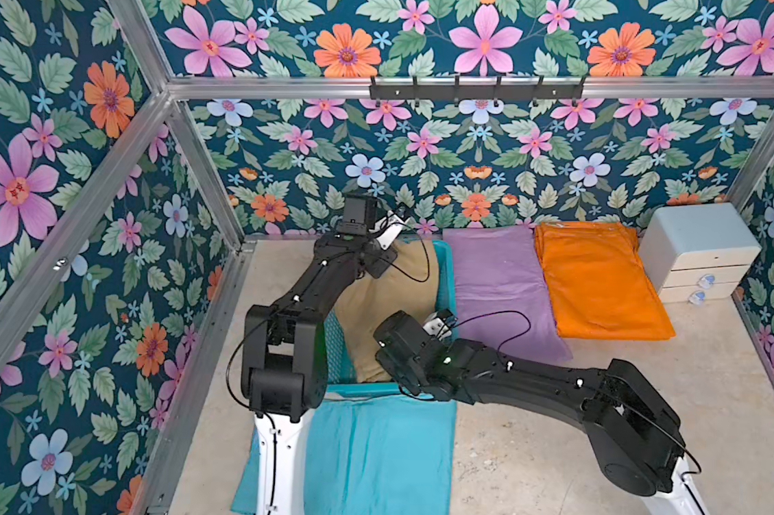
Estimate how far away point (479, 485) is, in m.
0.86
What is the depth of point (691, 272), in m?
1.03
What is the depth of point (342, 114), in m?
1.01
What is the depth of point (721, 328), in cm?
106.7
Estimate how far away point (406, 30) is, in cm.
88.5
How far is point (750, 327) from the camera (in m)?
1.12
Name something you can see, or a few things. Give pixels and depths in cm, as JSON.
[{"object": "black hook rail", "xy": [456, 92], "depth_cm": 94.0}]
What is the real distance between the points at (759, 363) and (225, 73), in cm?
119.9
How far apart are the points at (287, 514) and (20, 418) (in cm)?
38.6
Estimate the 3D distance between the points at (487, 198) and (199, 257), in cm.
67.0
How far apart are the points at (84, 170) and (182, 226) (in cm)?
28.9
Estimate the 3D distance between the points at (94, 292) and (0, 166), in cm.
23.2
